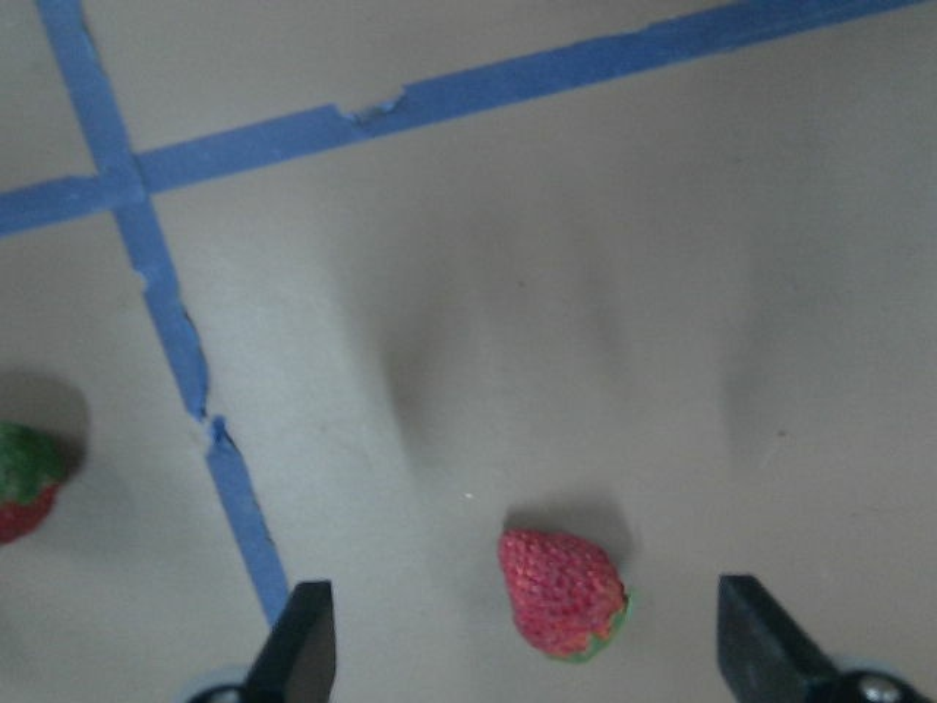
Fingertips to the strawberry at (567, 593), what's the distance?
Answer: 2.2 centimeters
